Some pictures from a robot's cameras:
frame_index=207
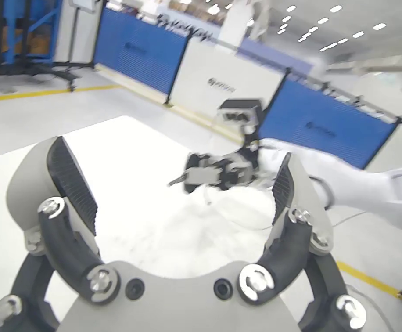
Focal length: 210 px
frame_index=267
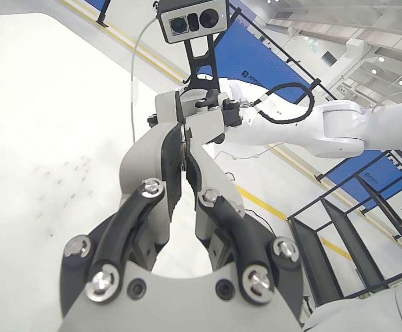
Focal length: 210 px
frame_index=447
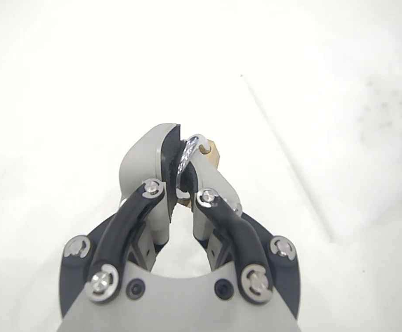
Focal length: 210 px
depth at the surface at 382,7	0.31 m.
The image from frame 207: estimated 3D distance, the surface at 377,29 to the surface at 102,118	7.47 m.
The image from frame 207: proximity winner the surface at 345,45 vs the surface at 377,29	The surface at 377,29.
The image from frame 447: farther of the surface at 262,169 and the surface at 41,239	The surface at 262,169.
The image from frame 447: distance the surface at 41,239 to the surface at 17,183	0.05 m.
